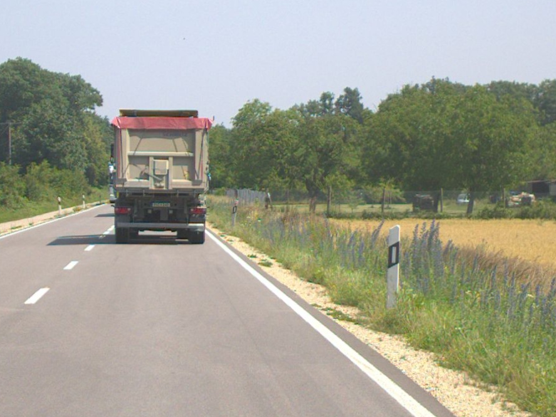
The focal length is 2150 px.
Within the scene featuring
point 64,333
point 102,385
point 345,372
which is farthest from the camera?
point 64,333

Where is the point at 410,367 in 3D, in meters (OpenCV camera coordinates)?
(1.13, 1.35, 18.48)

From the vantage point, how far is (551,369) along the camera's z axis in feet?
53.5

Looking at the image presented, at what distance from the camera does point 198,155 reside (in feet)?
185

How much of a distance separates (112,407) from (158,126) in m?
42.1

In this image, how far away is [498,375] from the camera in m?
18.1

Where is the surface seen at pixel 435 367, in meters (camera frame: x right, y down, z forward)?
(1.39, 1.39, 19.03)

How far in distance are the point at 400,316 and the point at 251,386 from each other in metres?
7.67

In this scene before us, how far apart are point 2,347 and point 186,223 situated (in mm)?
36703

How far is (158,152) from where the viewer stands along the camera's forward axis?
5645 cm

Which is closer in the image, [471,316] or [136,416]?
[136,416]

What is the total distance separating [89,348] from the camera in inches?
790

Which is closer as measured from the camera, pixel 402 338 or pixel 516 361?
pixel 516 361

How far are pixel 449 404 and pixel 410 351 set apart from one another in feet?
17.9

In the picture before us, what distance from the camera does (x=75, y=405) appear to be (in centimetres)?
1482

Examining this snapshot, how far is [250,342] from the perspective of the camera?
21.0 meters

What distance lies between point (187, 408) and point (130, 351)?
480 centimetres

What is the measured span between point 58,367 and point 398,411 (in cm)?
417

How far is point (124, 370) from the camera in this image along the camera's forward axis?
17.8 meters

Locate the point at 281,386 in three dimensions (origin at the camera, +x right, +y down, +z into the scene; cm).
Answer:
(2, 137, 1662)

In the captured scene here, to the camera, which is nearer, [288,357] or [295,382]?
[295,382]

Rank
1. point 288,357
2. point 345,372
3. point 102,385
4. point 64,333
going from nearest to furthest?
point 102,385, point 345,372, point 288,357, point 64,333

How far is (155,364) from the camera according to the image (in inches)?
724
